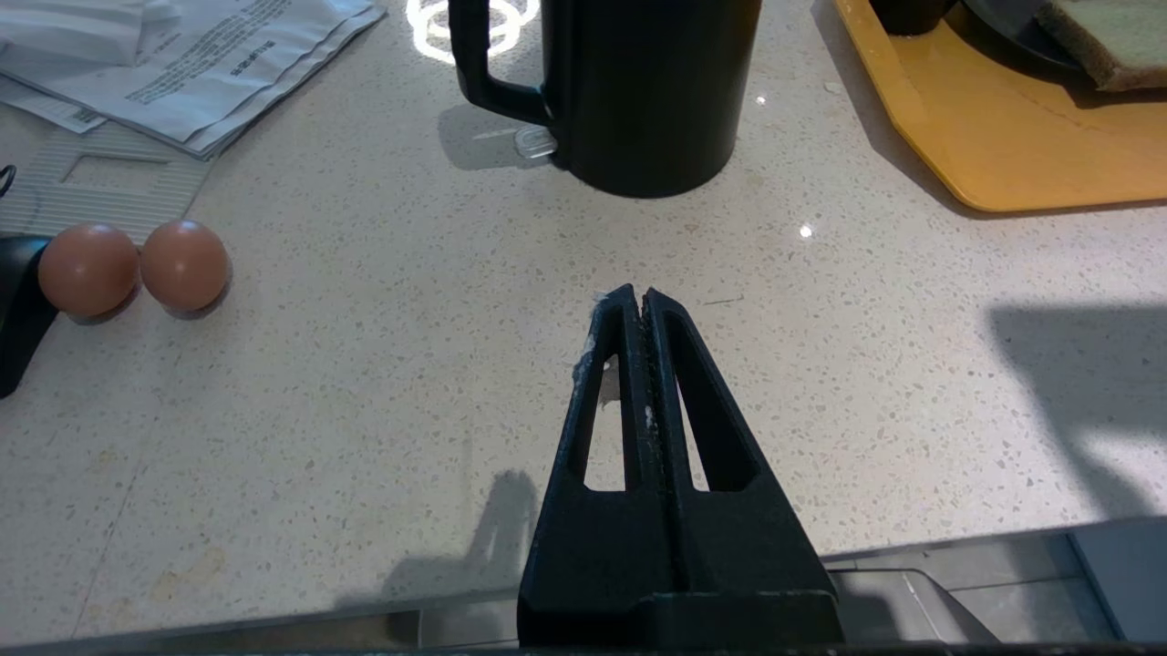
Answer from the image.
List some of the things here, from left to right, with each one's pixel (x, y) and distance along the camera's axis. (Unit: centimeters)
1. white ribbed plastic panel: [40, 200]; 40.1 cm
2. white printed paper: [76, 118]; 43.2 cm
3. brown egg: [87, 271]; 33.6 cm
4. brown egg: [185, 265]; 33.8 cm
5. white printed paper: [193, 69]; 46.3 cm
6. white printed paper: [213, 138]; 41.5 cm
7. black plastic part: [490, 83]; 34.8 cm
8. black mug: [643, 98]; 33.9 cm
9. yellow tray: [1002, 132]; 43.0 cm

